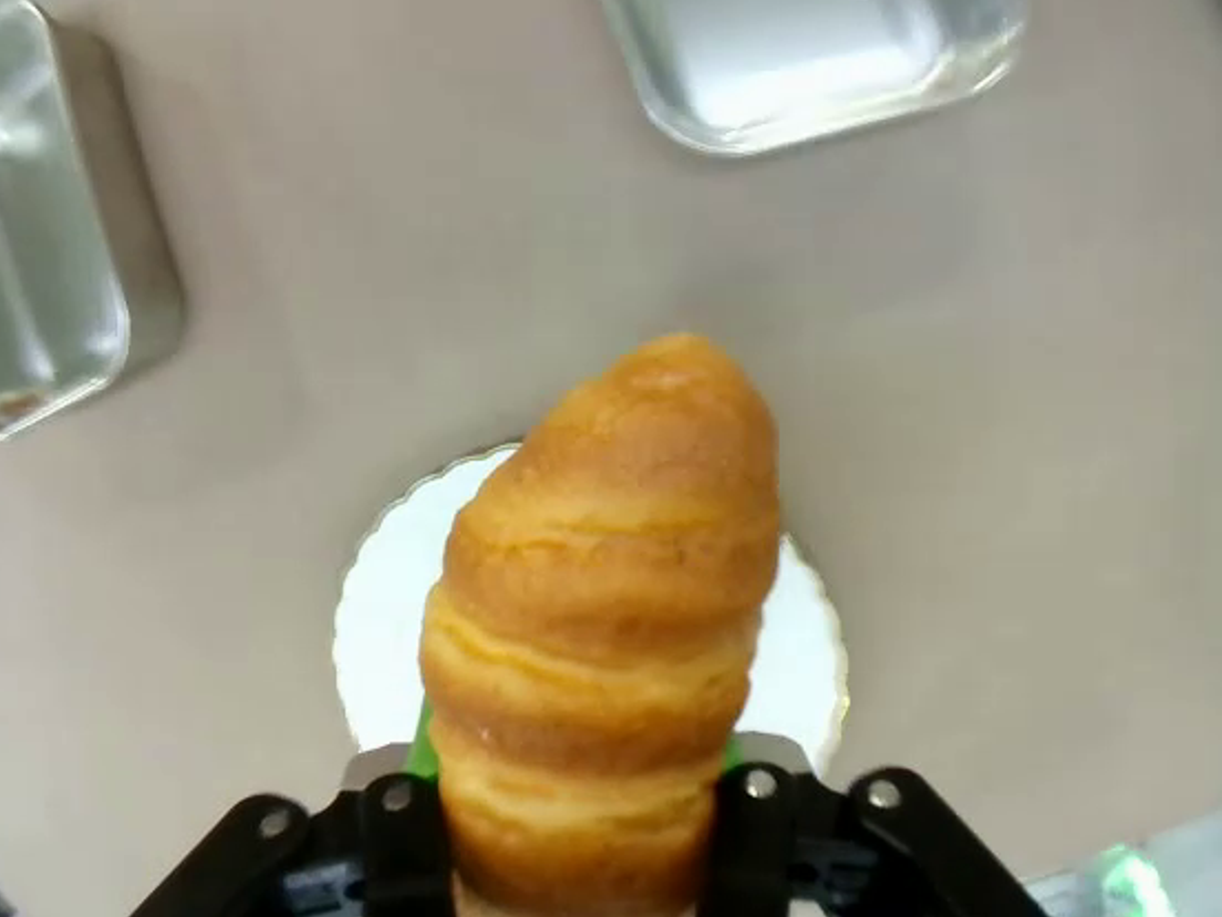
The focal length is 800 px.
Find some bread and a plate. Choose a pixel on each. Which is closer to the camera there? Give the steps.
Bread: pixel (592, 614), depth ≈ 9.5 cm
Plate: pixel (800, 670), depth ≈ 30.8 cm
Comparison: 9.5 < 30.8
Closer to the camera: bread
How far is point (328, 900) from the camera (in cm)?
9.7
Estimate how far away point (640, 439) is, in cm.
9.7
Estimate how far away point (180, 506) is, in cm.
36.4
